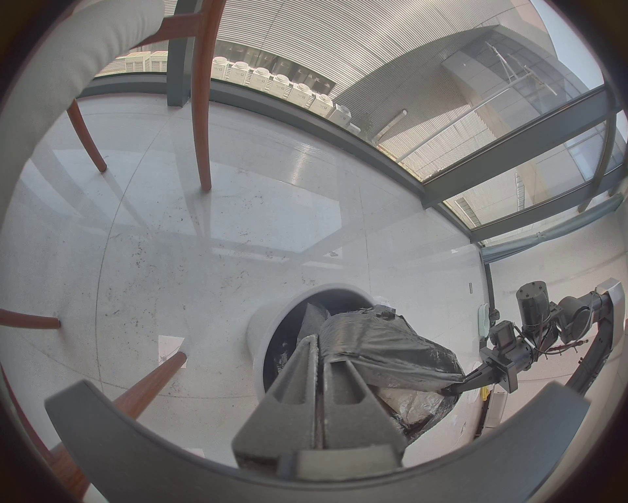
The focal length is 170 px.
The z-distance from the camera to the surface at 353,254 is 64.2 cm.
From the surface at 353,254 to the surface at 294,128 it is 62.7 cm.
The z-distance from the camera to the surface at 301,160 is 64.3 cm.
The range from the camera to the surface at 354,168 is 80.5 cm.
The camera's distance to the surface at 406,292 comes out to 75.4 cm.
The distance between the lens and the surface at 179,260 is 34.2 cm.
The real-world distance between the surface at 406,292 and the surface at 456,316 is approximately 74.9 cm.
